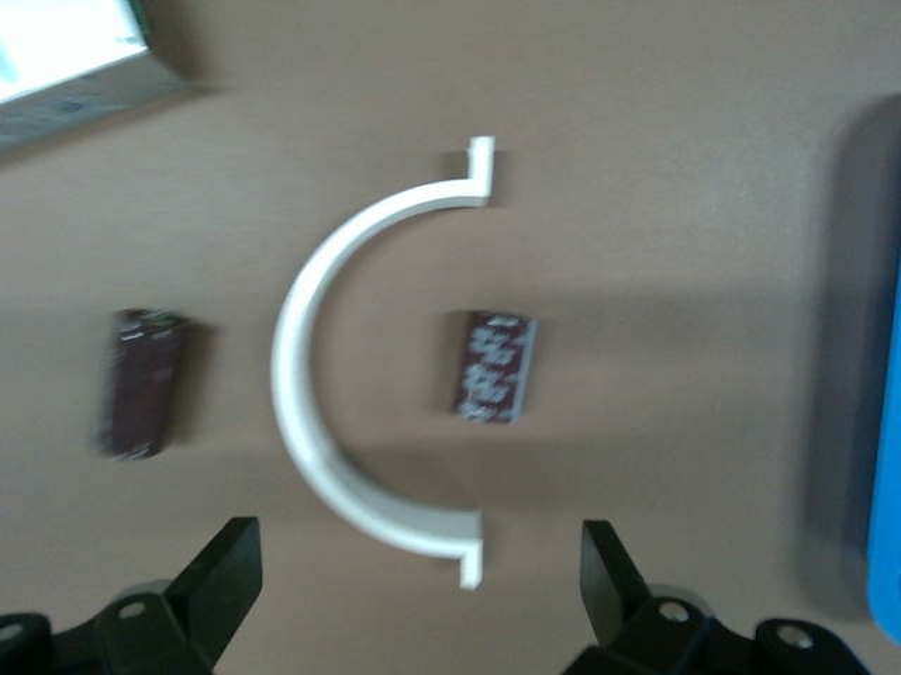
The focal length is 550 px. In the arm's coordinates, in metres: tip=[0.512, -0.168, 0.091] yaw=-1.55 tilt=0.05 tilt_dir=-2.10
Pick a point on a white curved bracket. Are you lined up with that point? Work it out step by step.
White curved bracket: pixel (293, 360)
Where the gripper would land: (425, 448)
Error right in the image: about -0.055 m
Error up in the image: about 0.048 m
Image right, in the arm's axes = (cos(yaw), sin(yaw)) = (cos(-1.55), sin(-1.55)) = (0.021, -1.000)
Image up, in the arm's axes = (-sin(yaw), cos(yaw)) = (1.000, 0.021)
Move = error right * image right + error up * image up = -0.055 * (0.021, -1.000) + 0.048 * (1.000, 0.021) = (0.047, 0.056) m
Target = tip + move = (0.512, -0.168) + (0.047, 0.056) = (0.559, -0.112) m
Distance to move = sqrt(0.047^2 + 0.056^2) = 0.073 m
Lined up (within 0.02 m)? 0.073 >= 0.02, so no
